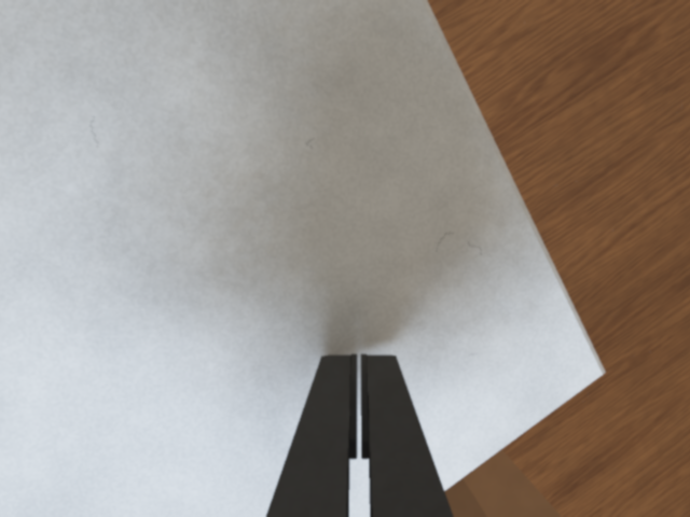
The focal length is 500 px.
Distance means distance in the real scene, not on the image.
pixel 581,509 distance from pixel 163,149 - 116.0 cm
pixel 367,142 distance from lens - 11.1 cm
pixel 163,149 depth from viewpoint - 10.3 cm
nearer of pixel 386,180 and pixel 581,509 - pixel 386,180
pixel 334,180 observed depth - 11.2 cm
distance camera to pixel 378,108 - 11.0 cm
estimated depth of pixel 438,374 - 12.8 cm
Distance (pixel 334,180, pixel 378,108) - 1.8 cm
